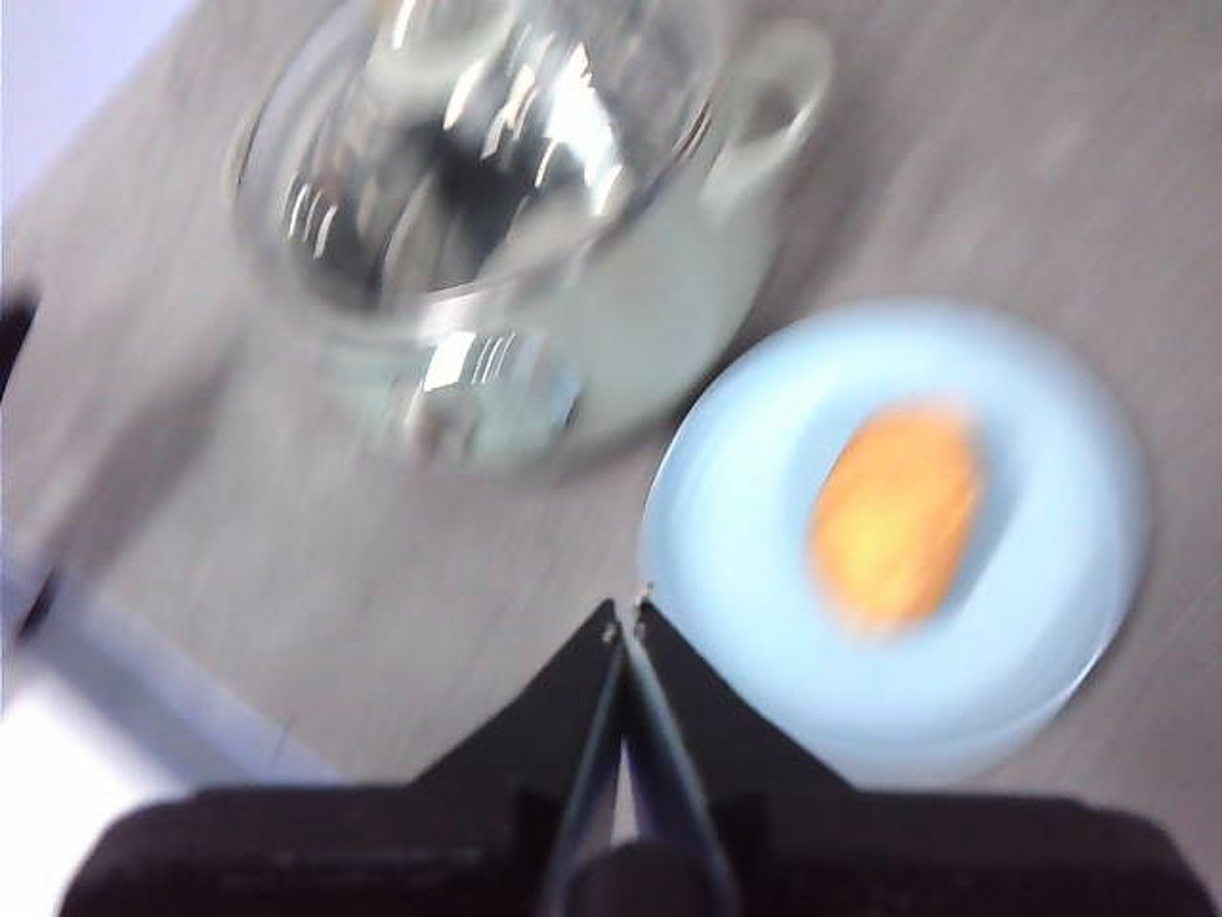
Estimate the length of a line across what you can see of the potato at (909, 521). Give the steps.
Actual size ≈ 5.9 cm
Edge pixels: (819, 495), (967, 539)
Size in pixels = sqrt((967 - 819)^2 + (539 - 495)^2) = 154 px
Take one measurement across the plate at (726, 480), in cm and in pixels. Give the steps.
Actual size ≈ 20.1 cm
Edge pixels: (717, 379), (1091, 670)
Size in pixels = sqrt((1091 - 717)^2 + (670 - 379)^2) = 474 px
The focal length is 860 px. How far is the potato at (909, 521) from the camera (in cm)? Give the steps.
Distance = focal length * actual size / size in pixels = 860 * 5.9 / 154 = 32.9 cm
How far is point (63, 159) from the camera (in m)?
0.75
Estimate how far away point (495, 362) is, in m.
0.36
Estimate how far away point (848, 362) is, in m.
0.42
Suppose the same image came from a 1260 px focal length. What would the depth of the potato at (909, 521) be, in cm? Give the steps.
Distance = focal length * actual size / size in pixels = 1260 * 5.9 / 154 = 48.3 cm
